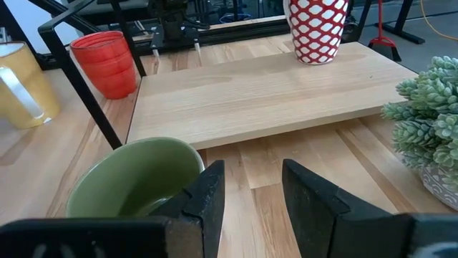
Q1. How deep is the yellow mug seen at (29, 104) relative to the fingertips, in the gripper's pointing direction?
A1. 247 millimeters more.

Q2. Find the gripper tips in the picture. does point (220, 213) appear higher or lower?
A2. In the picture, point (220, 213) appears lower than the gripper tips.

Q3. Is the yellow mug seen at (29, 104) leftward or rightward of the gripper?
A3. From what I can see, left.

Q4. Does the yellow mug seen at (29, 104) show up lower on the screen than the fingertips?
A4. No.

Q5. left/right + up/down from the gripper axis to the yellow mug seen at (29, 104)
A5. Move 322 millimeters to the left and 32 millimeters down.

